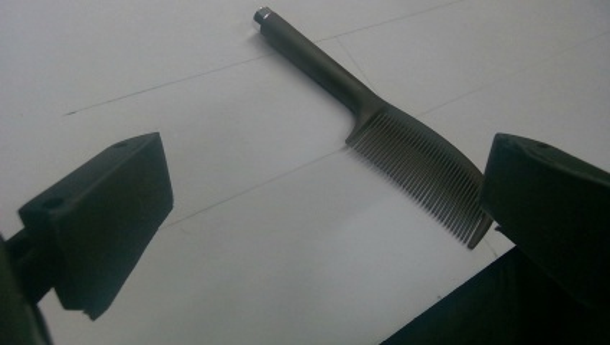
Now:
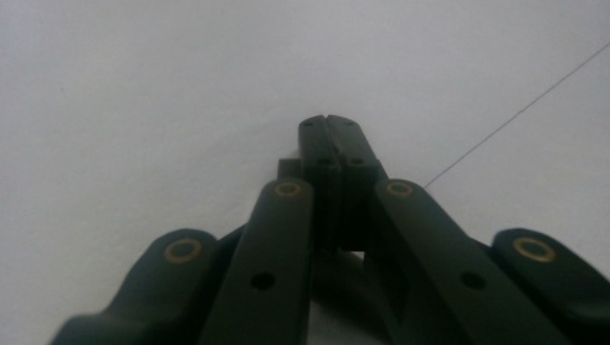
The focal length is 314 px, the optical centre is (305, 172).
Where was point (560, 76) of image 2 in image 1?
[405, 16]
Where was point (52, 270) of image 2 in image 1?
[168, 25]
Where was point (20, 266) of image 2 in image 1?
[156, 21]
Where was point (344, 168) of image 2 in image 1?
moved
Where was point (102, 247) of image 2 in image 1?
[191, 23]
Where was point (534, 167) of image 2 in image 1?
[390, 41]
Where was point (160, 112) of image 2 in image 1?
out of view
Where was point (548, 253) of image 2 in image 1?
on the gripper
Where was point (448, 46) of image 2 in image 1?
out of view
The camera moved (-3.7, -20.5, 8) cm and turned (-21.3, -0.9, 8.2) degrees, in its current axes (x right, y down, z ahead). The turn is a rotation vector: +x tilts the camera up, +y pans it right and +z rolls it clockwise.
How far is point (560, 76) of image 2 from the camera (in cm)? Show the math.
Same point in image 1: (405, 16)
Lens distortion: small
Corrected for the turn = (405, 16) rotated by (21.3, 0.9, -8.2) degrees = (404, -195)
Shift in y = -195 - 76 = -271 px
Pixels from centre = -195 - 172 = -367 px
Depth = (focal length * move down - pixels from centre * move ahead) / shift = (314 * (-20.5) - (-367) * 8) / (-271) = (-6437 - (-2936)) / (-271) = -3501 / (-271) = 12.9 cm
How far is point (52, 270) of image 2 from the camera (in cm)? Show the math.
Same point in image 1: (168, 25)
Lens distortion: small
Corrected for the turn = (168, 25) rotated by (21.3, 0.9, -8.2) degrees = (100, -124)
Shift in y = -124 - 270 = -394 px
Pixels from centre = -124 - 172 = -296 px
Depth = (focal length * move down - pixels from centre * move ahead) / shift = (314 * (-20.5) - (-296) * 8) / (-394) = (-6437 - (-2368)) / (-394) = -4069 / (-394) = 10.3 cm
